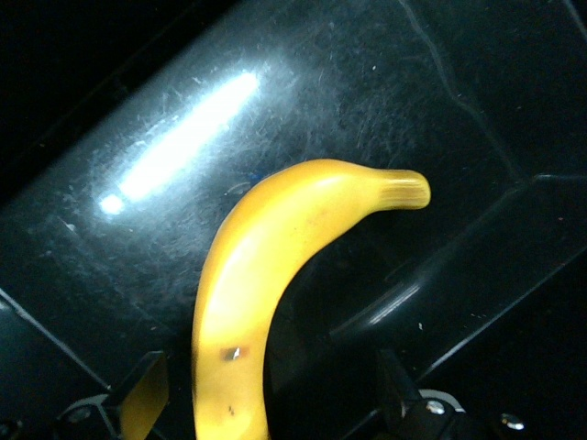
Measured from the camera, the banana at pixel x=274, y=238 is 14.3 cm away.
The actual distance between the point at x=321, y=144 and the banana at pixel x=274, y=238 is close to 5.7 cm.
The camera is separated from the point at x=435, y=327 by 19.2 cm.
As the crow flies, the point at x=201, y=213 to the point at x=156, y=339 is 7.0 cm.
